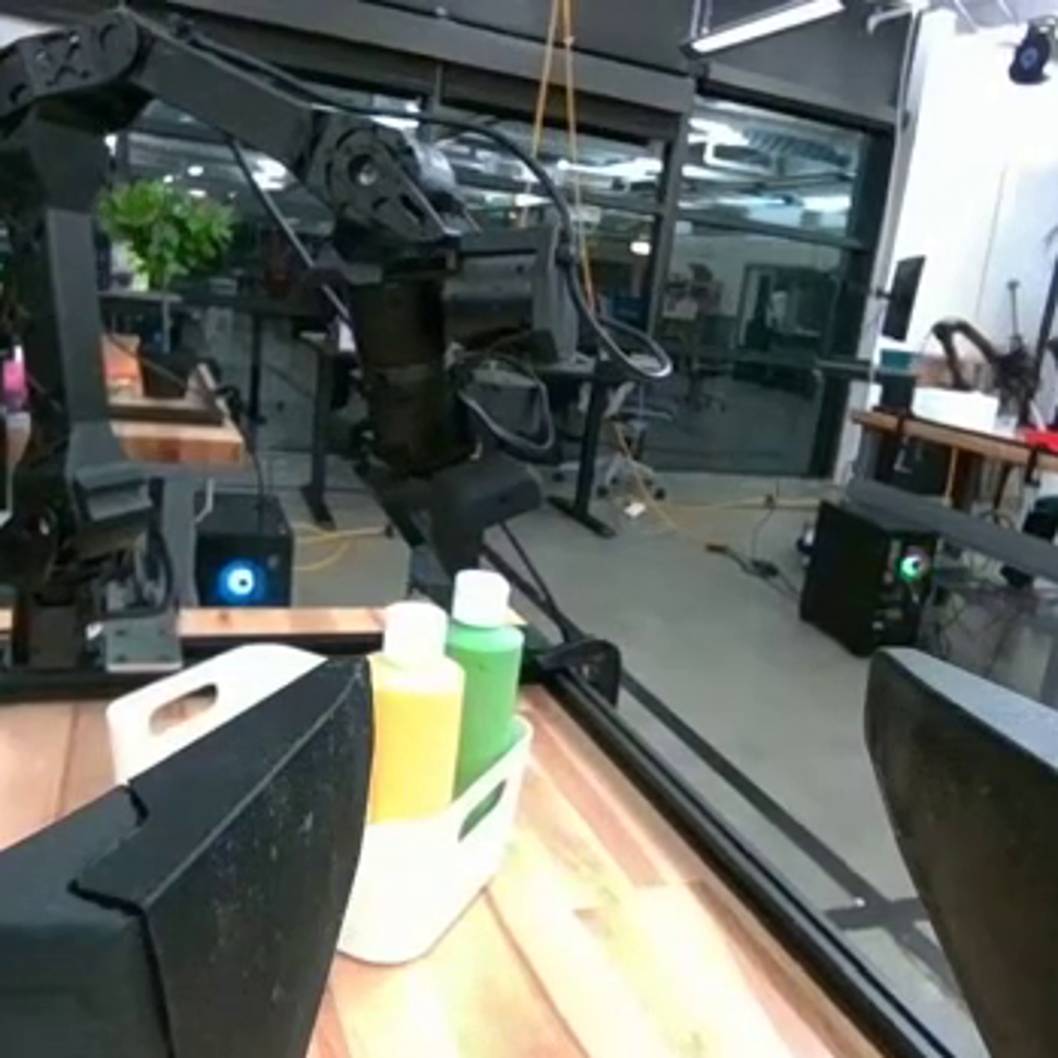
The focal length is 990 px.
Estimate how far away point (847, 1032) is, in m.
0.459
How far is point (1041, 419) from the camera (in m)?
3.484
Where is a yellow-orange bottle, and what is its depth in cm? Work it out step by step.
Location: (416, 677)
Endpoints: (414, 817), (418, 605)
Size in the image = √((418 − 414)² + (817 − 605)²) = 212 px
True size ≈ 9.5 cm
Depth = focal length × true size ÷ size in the image = 990 × 9.5 ÷ 212 = 44.4 cm
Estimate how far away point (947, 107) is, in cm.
489.4
